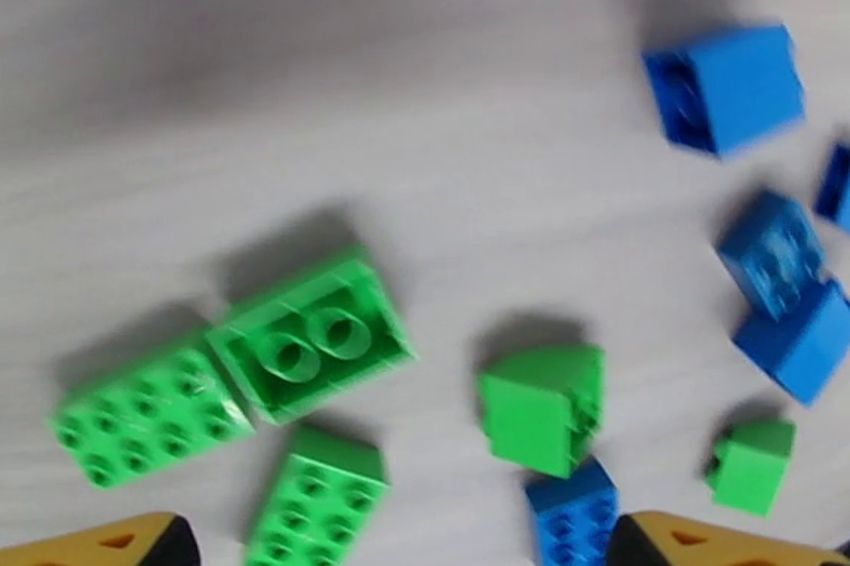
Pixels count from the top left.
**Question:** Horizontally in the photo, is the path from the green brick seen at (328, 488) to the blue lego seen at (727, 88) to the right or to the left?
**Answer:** Right

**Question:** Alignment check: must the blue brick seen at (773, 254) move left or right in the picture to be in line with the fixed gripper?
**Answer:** Left

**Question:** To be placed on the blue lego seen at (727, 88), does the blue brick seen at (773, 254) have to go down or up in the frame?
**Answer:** Up

